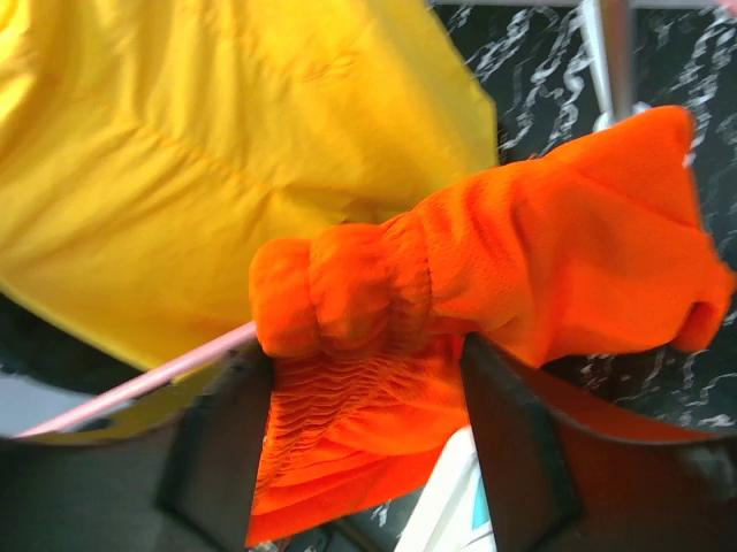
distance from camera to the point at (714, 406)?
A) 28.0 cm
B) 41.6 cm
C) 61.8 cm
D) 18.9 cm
B
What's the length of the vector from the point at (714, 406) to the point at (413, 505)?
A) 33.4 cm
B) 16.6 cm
A
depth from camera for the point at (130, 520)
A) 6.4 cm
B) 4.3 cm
A
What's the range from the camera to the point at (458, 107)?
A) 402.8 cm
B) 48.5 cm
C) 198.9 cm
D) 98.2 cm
B
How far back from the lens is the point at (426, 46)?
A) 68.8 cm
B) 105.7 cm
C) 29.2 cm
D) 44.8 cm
D
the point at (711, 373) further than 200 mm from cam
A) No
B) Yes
B
